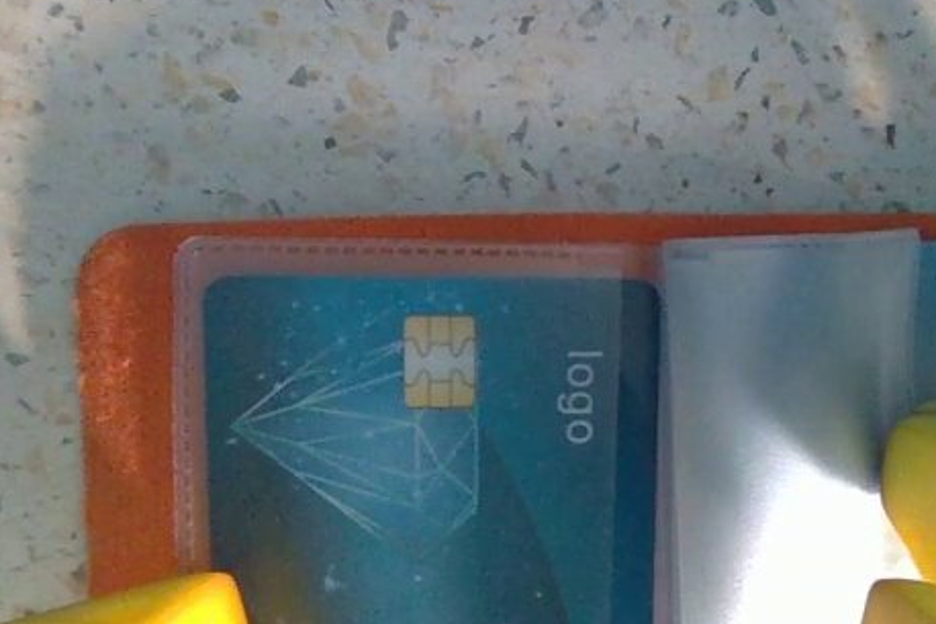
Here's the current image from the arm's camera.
> Would moving the grey pocket leaf @ (785, 453) leftward in the camera view bring it horizontally closer to the blue VIP credit card @ (415, 514)?
yes
> Does moving the grey pocket leaf @ (785, 453) rightward, as the camera sees it, eat into the gap between it and the blue VIP credit card @ (415, 514)?
no
